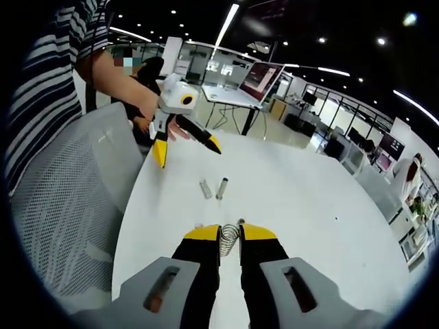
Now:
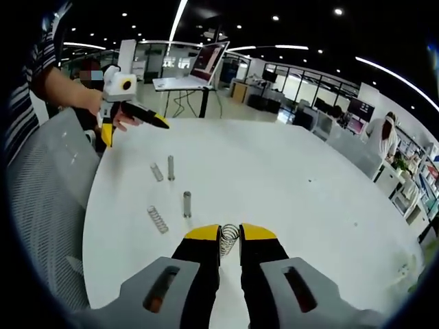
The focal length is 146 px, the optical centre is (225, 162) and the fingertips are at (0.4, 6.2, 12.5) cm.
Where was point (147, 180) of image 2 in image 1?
[195, 195]
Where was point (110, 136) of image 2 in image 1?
[163, 155]
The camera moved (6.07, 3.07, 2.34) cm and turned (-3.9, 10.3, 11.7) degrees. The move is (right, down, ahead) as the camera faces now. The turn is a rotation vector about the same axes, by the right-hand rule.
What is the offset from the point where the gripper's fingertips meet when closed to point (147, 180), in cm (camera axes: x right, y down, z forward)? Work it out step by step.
Match in image 1: (195, 195)
Lens distortion: too large to triangulate
Depth by eye ≈ 28.3 cm
Right of the camera ≈ -17.0 cm
Down from the camera ≈ 4.0 cm
Offset = (right, down, depth) − fingertips = (-17.0, 4.0, 28.3) − (0.4, 6.2, 12.5) = (-17.4, -2.2, 15.8) cm
Is that point where the fingertips would close? no
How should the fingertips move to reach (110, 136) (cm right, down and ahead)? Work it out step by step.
Match in image 1: (163, 155)
Lens distortion: too large to triangulate
Depth by eye ≈ 18.3 cm
Right of the camera ≈ -19.3 cm
Down from the camera ≈ -4.3 cm
Offset = (right, down, depth) − fingertips = (-19.3, -4.3, 18.3) − (0.4, 6.2, 12.5) = (-19.7, -10.5, 5.8) cm
Is that point where the fingertips would close? no
